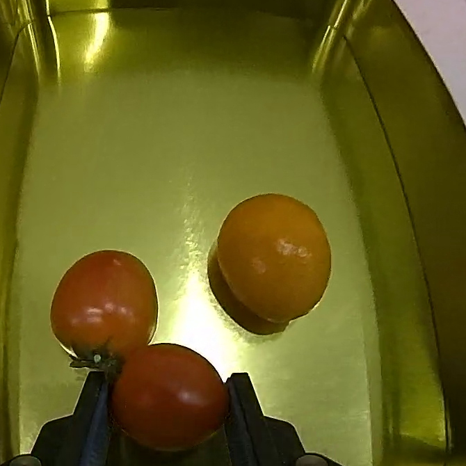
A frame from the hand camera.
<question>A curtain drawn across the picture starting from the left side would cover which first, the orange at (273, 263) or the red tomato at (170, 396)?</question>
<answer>the red tomato</answer>
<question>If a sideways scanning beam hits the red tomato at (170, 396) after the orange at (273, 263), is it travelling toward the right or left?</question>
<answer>left</answer>
